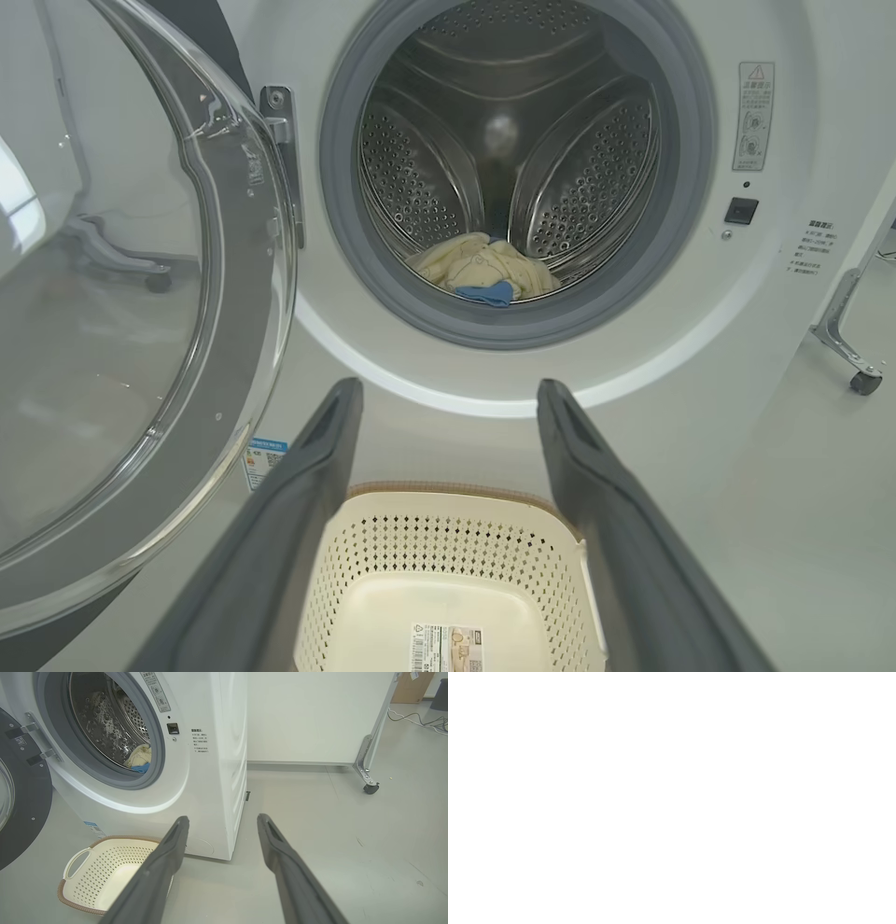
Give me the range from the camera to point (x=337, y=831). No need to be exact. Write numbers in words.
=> Six hundred sixty-five millimetres
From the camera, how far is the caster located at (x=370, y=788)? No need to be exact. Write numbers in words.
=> Seven hundred eighty-nine millimetres
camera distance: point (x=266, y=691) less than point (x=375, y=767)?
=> Yes
